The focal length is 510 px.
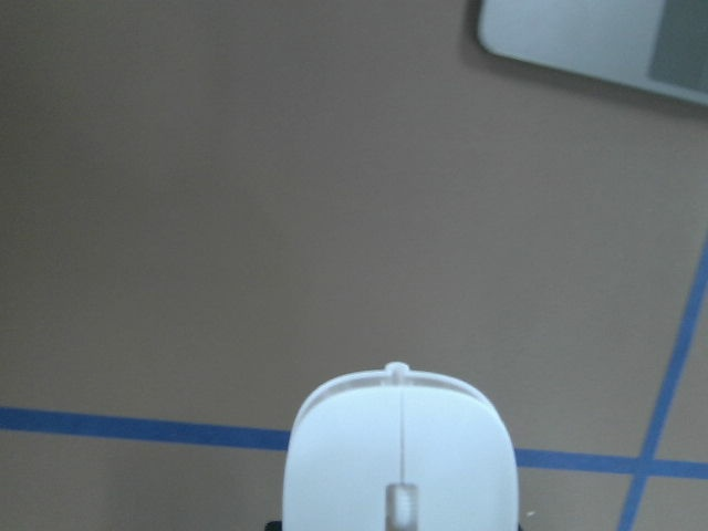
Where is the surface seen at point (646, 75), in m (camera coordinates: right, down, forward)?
(0.134, -0.088, 0.235)

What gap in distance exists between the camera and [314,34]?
0.210 meters

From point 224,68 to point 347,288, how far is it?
0.106 m

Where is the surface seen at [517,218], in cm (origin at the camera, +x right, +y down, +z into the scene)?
(7.7, -2.3, 24.2)

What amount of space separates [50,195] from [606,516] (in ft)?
1.054

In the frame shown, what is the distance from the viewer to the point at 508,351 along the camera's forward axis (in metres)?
0.255

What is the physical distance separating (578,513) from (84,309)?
27.2cm

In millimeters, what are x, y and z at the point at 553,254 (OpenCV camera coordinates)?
(97, -6, 250)

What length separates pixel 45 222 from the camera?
204 millimetres

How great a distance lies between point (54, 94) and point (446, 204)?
0.543ft

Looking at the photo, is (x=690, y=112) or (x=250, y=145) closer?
(x=250, y=145)

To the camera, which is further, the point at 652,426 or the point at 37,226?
the point at 652,426

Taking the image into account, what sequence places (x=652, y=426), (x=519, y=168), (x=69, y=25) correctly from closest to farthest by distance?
1. (x=69, y=25)
2. (x=519, y=168)
3. (x=652, y=426)

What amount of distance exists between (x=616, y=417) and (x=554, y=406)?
0.127 feet

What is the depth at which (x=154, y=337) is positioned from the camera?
0.221 metres

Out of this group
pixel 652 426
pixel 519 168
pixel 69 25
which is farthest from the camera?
pixel 652 426

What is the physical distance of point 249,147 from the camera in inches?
8.40

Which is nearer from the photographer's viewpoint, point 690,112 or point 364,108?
point 364,108

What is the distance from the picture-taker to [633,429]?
0.279 m

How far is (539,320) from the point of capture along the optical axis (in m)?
0.255

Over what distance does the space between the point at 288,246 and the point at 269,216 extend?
0.050 feet

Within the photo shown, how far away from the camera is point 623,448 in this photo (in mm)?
280

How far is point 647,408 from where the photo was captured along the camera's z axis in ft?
0.912
